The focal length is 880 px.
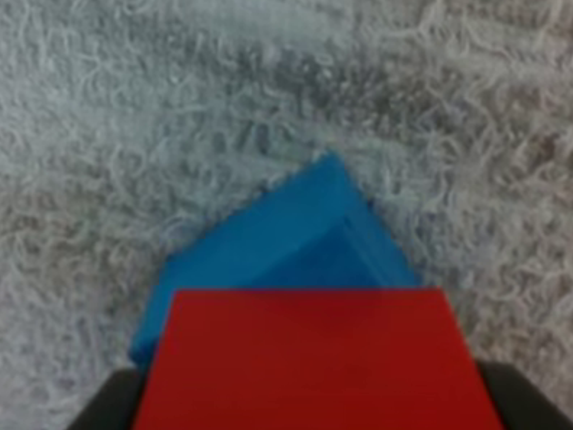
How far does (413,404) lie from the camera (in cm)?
9.8

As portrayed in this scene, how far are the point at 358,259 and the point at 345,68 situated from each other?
4.2cm

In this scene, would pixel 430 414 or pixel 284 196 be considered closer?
pixel 430 414

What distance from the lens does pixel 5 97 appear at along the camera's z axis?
0.16 m

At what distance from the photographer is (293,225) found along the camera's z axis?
0.462ft

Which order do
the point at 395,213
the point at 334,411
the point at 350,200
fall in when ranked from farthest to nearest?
the point at 395,213 > the point at 350,200 > the point at 334,411

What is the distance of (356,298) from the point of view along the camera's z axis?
12.3 centimetres

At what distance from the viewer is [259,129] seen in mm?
162

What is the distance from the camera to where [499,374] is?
0.11 metres

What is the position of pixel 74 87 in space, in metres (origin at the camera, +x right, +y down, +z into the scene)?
(-0.039, -0.023, 0.159)

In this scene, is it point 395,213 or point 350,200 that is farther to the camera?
point 395,213

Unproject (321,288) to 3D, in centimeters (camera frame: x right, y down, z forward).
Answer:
(0.5, 1.1, 12.7)

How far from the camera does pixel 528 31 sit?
6.13 inches

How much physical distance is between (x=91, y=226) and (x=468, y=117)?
2.88 inches

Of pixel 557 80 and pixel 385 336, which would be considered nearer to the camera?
pixel 385 336

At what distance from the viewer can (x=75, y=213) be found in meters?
0.17

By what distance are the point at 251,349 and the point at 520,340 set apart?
84 millimetres

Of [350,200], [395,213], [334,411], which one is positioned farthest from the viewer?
[395,213]

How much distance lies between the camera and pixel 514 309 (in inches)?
6.84

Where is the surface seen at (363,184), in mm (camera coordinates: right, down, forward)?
(15, -6, 165)

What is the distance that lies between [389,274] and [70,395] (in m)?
0.08

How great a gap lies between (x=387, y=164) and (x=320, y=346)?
61 millimetres

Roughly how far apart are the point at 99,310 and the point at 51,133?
0.119ft
